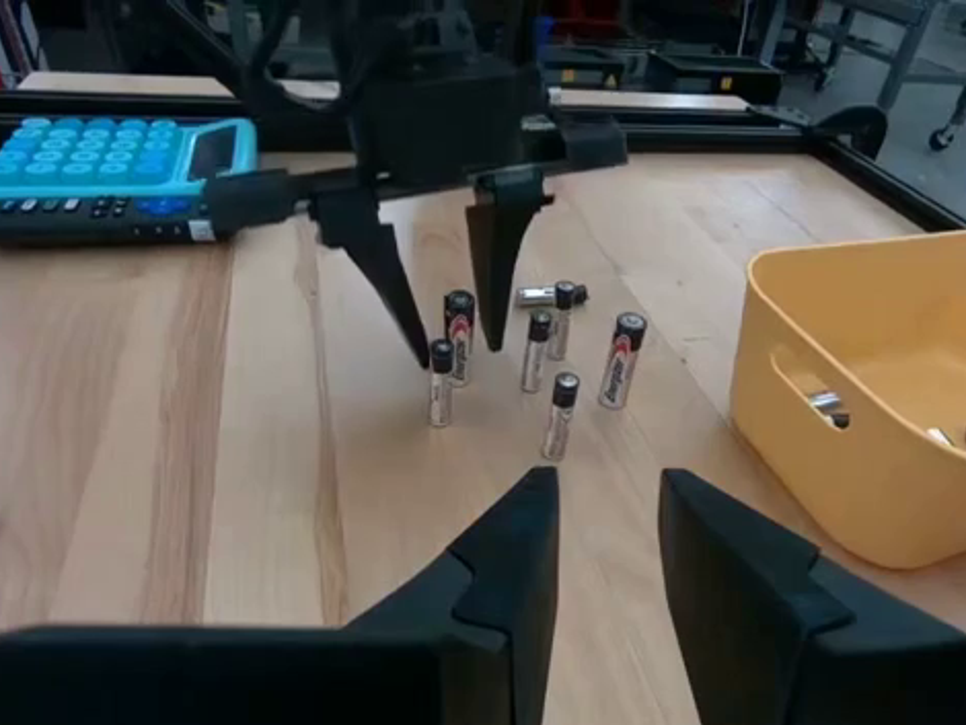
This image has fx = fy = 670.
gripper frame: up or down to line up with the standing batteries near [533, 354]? down
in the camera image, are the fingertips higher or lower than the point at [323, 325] lower
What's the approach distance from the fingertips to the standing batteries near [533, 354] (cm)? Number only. 20.6
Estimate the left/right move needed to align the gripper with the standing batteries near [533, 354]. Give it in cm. 1.8 to the left
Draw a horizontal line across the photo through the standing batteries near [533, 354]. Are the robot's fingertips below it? yes
